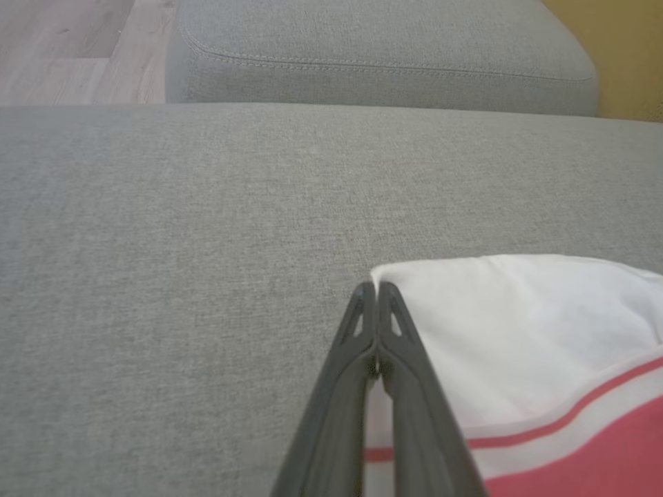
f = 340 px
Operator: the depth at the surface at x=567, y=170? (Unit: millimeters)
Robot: Approx. 211 millimeters
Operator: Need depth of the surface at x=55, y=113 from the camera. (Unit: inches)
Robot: Approx. 8.8 inches
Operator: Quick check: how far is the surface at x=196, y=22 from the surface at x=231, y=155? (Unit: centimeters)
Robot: Approx. 26.3 centimeters
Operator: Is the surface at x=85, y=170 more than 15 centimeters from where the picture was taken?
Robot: Yes
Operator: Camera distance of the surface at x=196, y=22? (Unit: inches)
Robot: Approx. 14.6 inches
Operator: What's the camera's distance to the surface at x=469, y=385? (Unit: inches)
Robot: Approx. 4.5 inches
